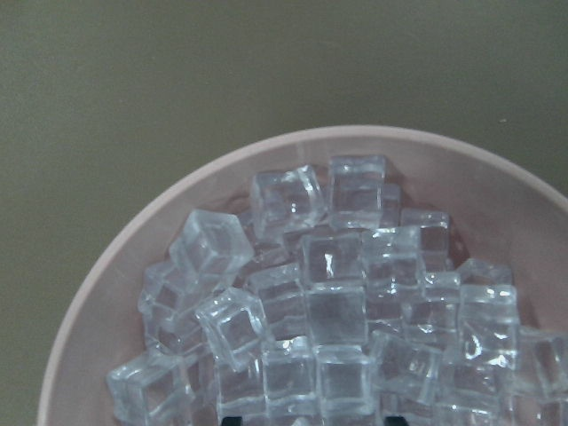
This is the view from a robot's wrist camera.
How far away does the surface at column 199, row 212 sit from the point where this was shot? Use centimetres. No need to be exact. 15 cm.
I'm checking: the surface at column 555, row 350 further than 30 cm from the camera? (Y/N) N.
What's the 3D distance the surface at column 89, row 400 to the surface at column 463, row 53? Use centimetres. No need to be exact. 24 cm.
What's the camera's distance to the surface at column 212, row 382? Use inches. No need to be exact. 6 in.
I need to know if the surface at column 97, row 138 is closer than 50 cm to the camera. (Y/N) Y.
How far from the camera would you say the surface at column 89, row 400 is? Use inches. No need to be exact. 6 in.
